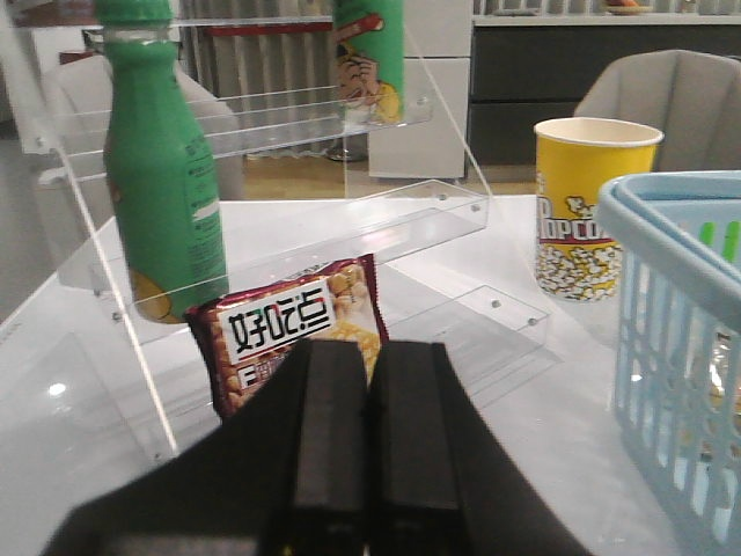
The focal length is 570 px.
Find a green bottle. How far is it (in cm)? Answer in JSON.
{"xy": [163, 187], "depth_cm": 34.8}
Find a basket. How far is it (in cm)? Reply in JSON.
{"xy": [683, 348], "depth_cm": 30.7}
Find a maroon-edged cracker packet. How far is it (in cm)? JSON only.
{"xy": [291, 330], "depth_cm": 37.9}
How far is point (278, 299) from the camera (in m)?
0.375
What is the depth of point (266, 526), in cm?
6.2
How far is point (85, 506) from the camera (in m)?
0.063
